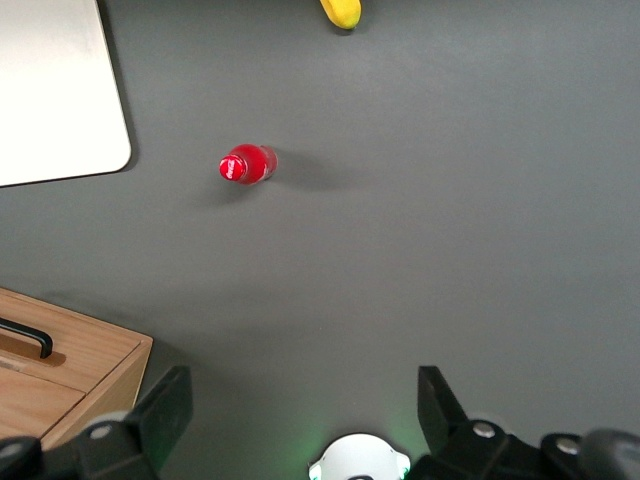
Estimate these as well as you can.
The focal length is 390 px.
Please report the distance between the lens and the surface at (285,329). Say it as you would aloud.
Sixty-seven centimetres
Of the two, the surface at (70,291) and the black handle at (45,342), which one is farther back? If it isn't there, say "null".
The surface at (70,291)
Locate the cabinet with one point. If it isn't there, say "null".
(95,365)
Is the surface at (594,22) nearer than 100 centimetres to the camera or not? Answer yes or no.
Yes
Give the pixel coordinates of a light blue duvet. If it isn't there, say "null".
null
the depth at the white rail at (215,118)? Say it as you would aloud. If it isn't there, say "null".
null
